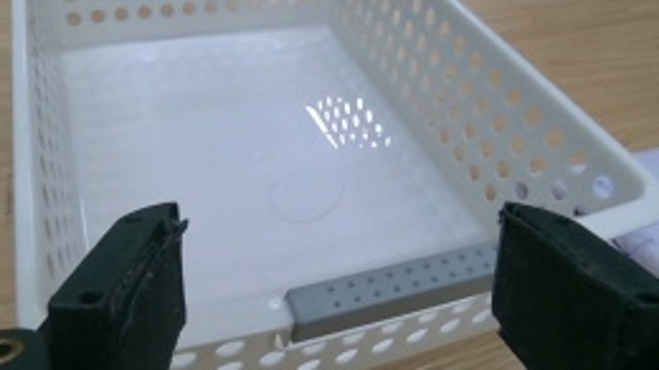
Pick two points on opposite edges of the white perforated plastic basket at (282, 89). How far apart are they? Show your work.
Actual size: about 21.3 cm
Edge pixels: (15, 169), (628, 159)
Size in pixels = sqrt((628 - 15)^2 + (169 - 159)^2) = 613 px
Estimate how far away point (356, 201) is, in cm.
28.8
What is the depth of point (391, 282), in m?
0.153
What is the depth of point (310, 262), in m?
0.258
